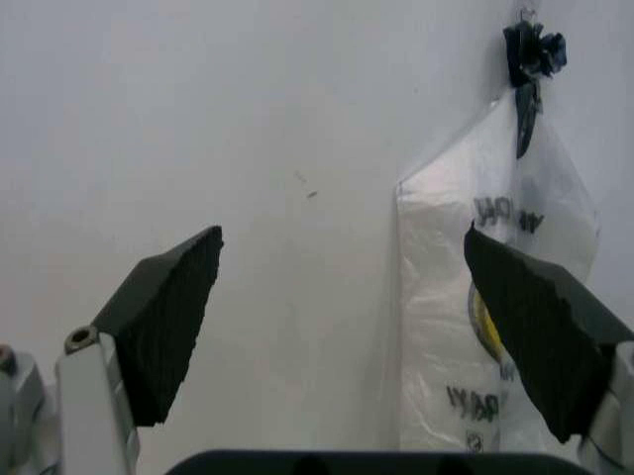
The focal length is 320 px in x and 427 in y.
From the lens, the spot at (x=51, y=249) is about 30 centimeters away.
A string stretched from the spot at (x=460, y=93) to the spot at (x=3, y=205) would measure 48 centimeters.
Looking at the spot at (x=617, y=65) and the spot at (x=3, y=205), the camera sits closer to the spot at (x=3, y=205).
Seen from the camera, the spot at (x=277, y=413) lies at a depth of 40 centimeters.
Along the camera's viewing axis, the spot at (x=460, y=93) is 38 centimeters out.
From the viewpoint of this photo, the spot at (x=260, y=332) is 37 centimeters away.
